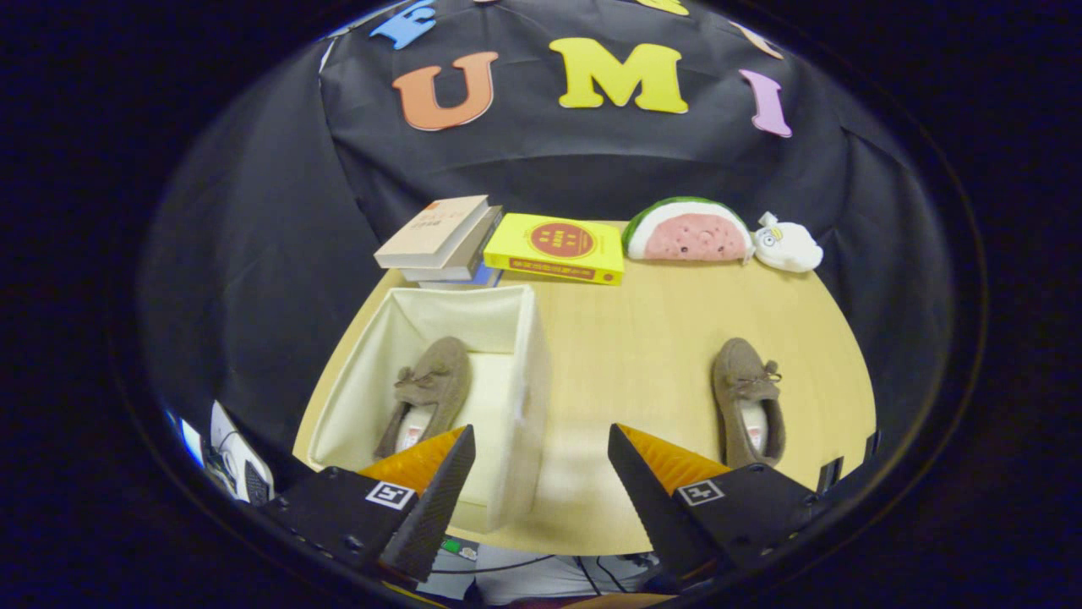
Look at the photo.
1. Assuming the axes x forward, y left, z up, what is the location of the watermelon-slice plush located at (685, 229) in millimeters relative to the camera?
(483, -278, 186)
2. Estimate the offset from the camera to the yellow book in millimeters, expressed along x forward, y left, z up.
(522, 20, 147)
